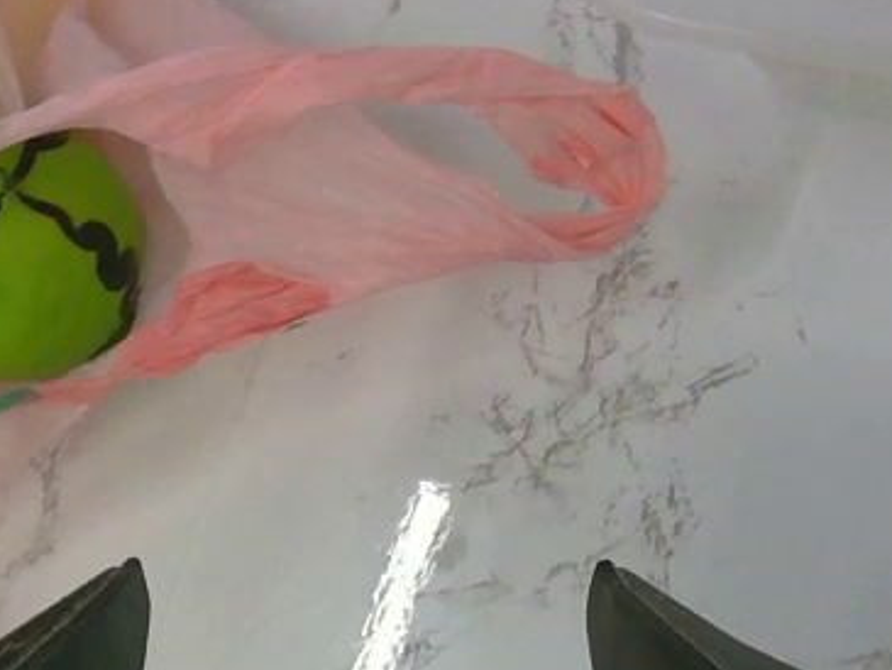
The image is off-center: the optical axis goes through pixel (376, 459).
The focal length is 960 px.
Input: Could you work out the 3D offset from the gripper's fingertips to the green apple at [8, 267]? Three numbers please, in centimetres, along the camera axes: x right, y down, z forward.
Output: (-9.9, -7.3, 11.3)
